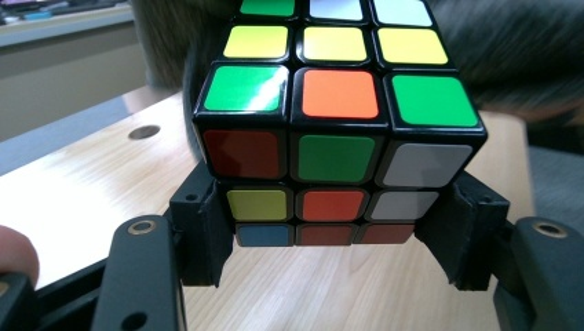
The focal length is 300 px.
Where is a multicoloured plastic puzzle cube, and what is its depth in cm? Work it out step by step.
Pixel: (339, 127)
Edge pixels: (194, 123), (481, 123)
Span in pixels = 481 − 194 = 287 px
True span ≈ 5.2 cm
Distance from the camera = focal length × true span / span in pixels = 300 × 5.2 / 287 = 5.4 cm
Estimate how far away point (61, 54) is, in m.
1.34
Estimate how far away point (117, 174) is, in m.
0.38
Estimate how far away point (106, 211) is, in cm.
32.1
